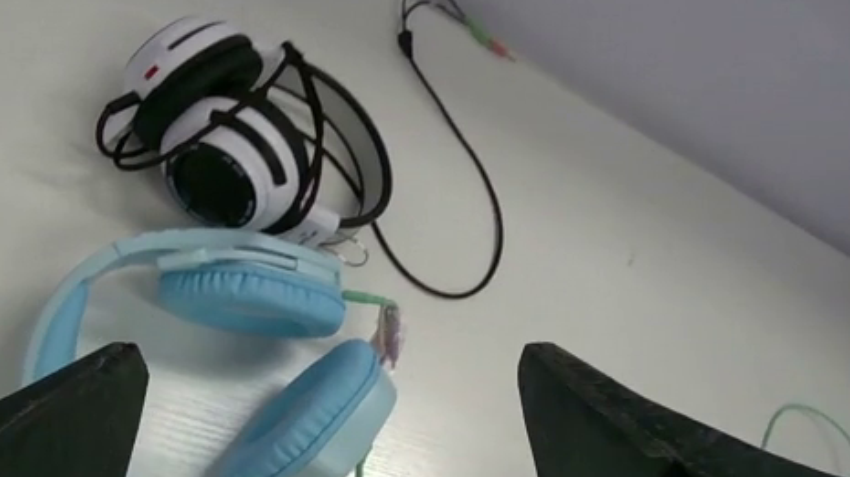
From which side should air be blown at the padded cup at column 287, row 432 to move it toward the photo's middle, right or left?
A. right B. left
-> B. left
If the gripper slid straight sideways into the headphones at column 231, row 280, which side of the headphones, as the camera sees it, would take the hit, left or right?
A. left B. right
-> B. right
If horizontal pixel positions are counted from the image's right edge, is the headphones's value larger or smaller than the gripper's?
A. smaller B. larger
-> B. larger
